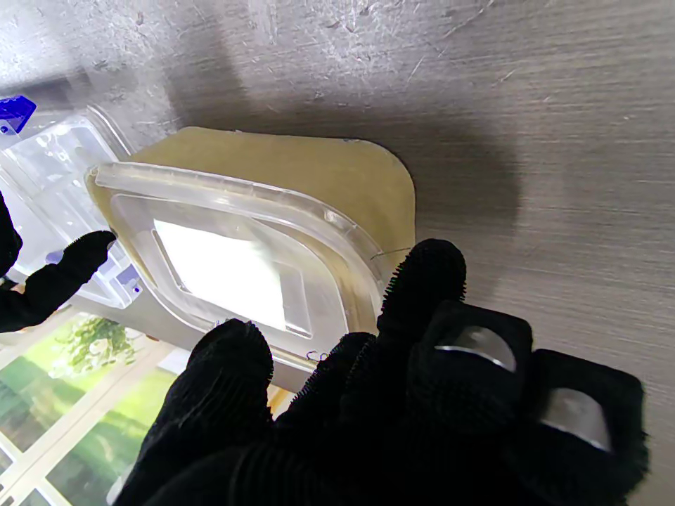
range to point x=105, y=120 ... 10 in
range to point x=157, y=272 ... 8 in
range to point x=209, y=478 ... 3 in
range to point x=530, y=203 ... 6 in
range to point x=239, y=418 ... 4 in
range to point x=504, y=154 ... 5 in
